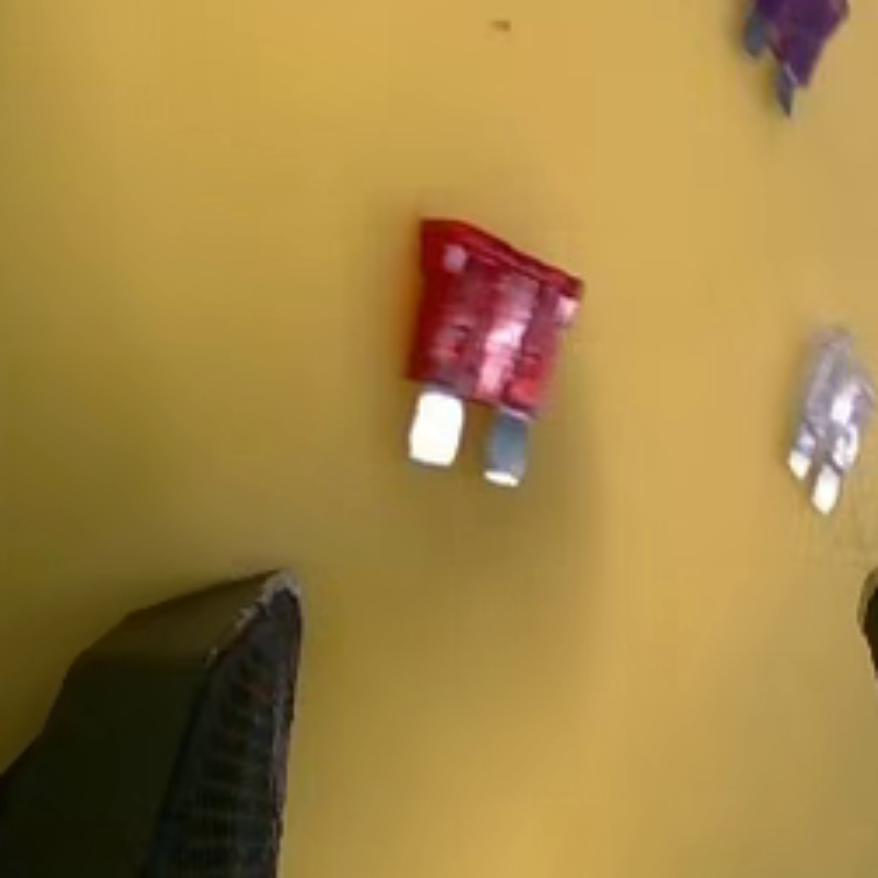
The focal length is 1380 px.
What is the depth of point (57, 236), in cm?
8.5
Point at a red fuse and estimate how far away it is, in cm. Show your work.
Pixel: (484, 327)
Edges: (444, 466), (506, 244)
Span in pixels = sqrt((506 - 444)^2 + (466 - 244)^2) = 230 px
Physical span: about 1.9 cm
Distance = focal length * physical span / span in pixels = 1380 * 1.9 / 230 = 11.4 cm
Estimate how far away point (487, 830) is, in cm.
12.2
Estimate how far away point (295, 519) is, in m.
0.102
